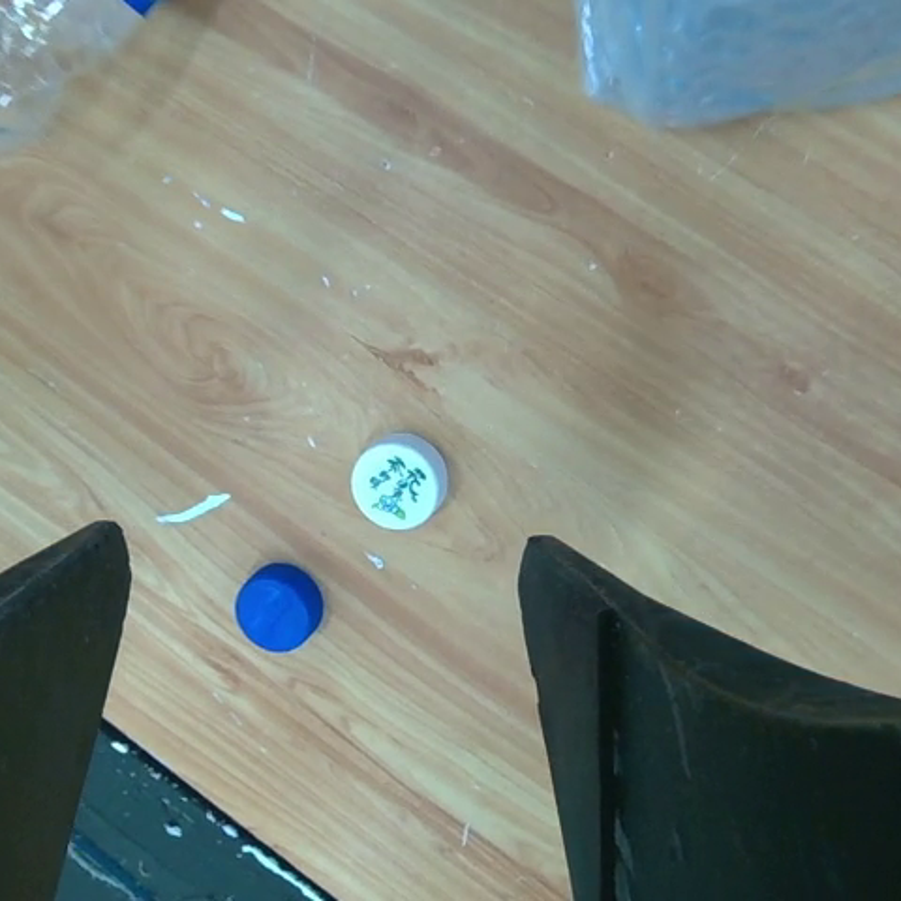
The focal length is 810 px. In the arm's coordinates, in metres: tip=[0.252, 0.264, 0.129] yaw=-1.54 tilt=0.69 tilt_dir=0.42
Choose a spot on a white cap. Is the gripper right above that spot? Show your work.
White cap: at (402, 470)
Where the gripper would land: (449, 416)
Gap right in the picture ~ -0.011 m
Gap up in the picture ~ -0.016 m
Picture right, in the arm's axes = (cos(yaw), sin(yaw)) = (cos(-1.54), sin(-1.54)) = (0.031, -1.000)
Picture up, in the arm's axes = (-sin(yaw), cos(yaw)) = (1.000, 0.031)
Move = gap right * picture right + gap up * picture up = -0.011 * (0.031, -1.000) + (-0.016) * (1.000, 0.031) = (-0.016, 0.011) m
New position = tip + move = (0.252, 0.264) + (-0.016, 0.011) = (0.236, 0.275) m
Length of the move = sqrt((-0.016)**2 + 0.011**2) = 0.019 m
Lined up (within 0.02 m)? 0.019 < 0.02, so yes
